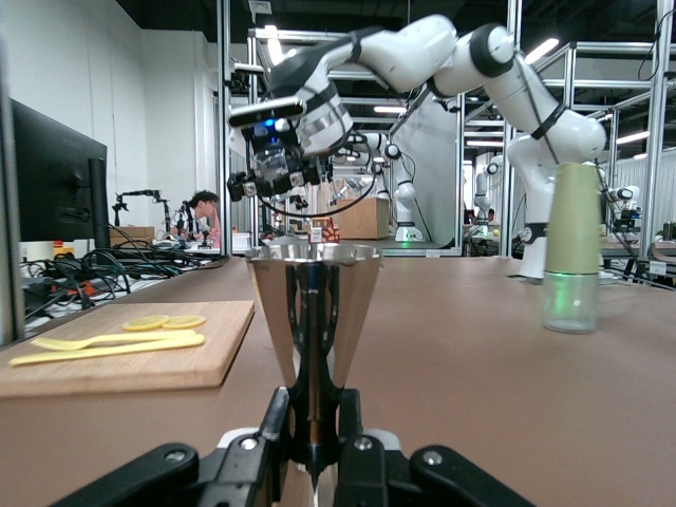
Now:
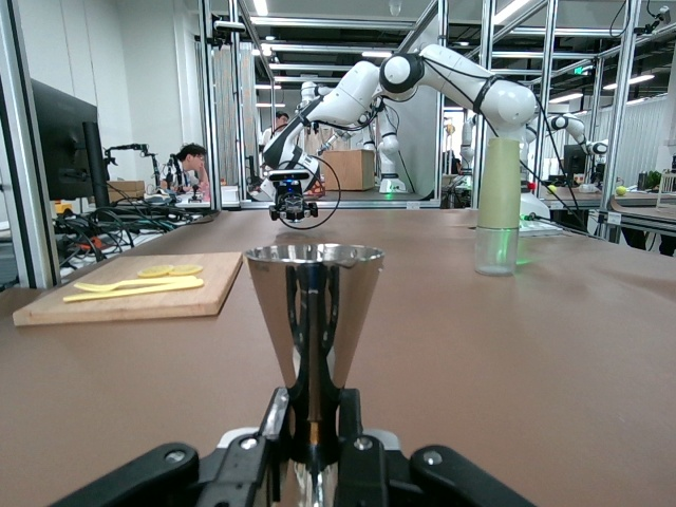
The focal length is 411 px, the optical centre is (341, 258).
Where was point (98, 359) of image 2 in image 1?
[27, 465]
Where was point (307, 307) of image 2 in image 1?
moved
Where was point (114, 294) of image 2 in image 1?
[83, 354]
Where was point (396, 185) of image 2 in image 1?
[413, 233]
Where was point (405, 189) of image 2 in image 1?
[422, 238]
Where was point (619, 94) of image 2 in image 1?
[653, 139]
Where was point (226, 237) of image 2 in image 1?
[236, 284]
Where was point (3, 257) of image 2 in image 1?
out of view
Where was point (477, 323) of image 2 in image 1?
[591, 406]
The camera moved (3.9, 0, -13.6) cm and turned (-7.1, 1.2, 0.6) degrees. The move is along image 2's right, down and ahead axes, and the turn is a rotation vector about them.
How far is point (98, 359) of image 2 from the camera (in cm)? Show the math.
Match in image 1: (27, 465)
Lens distortion: small
Without the rotation = (27, 465) rotated by (7.1, -1.2, -0.6) degrees = (32, 410)
Parallax in x = 32 − 98 = -66 px
Pixels from centre = 32 − 341 = -309 px
Depth = (focal length × move right − pixels from centre × move ahead) ÷ parallax = (411 × 3.9 − (-309) × (-13.6)) ÷ (-66) = (1602.9 − 4202.4) ÷ (-66) = -2599.5 ÷ (-66) = 39.4 cm
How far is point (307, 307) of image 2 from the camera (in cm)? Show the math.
Match in image 1: it moved, so can't triangulate
Estimated depth ≈ 11.8 cm
